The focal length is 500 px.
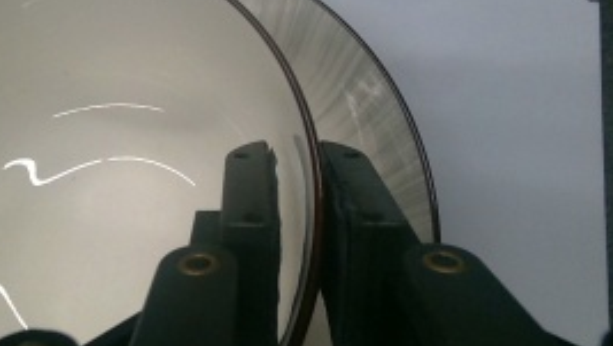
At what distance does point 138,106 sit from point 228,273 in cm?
10.6

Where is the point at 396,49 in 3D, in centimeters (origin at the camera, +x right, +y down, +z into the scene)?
(2.9, -4.1, 16.8)

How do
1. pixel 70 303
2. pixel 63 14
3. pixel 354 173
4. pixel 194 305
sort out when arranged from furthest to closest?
pixel 70 303, pixel 63 14, pixel 354 173, pixel 194 305

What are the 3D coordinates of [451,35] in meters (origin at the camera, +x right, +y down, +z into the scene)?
(0.047, -0.045, 0.168)

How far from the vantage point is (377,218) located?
77 mm

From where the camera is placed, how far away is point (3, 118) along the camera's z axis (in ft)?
0.496

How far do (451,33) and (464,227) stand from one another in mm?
65

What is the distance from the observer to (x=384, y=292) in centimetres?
7.7

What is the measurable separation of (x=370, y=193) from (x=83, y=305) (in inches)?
4.59

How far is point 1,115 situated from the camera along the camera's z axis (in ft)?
0.493

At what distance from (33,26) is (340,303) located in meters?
0.116

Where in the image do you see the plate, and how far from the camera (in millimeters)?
(361,92), 143 millimeters

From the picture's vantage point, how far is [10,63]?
140 millimetres

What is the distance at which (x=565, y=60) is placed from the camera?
16.3 centimetres

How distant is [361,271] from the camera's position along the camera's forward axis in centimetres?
7.7

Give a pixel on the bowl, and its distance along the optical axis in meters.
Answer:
[28,186], 0.160 meters

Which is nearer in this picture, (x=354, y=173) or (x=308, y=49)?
(x=354, y=173)

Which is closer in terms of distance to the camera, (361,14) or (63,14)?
(63,14)

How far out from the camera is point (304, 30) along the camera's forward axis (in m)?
0.147
